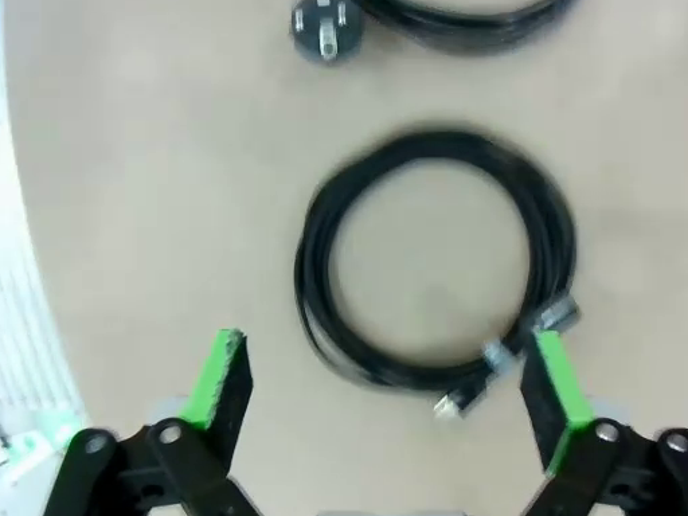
- I want to know how far the surface at x=66, y=55 is from the camera.
A. 26.9 cm B. 17.0 cm
- A
- What's the distance from my viewpoint to the surface at x=613, y=488?
A. 17.0 cm B. 9.0 cm C. 31.9 cm
- B
- Checking: how far is the surface at x=135, y=61 from my camera right now?
A. 26.3 cm B. 216.0 cm C. 107.1 cm D. 53.1 cm
- A
- Could you estimate how far the surface at x=432, y=129 is from the camera?
A. 5.5 cm B. 24.4 cm C. 9.0 cm D. 14.8 cm
- B
- How far off is the surface at x=229, y=511 from whoever took this picture?
A. 7.6 cm B. 5.0 cm
- A
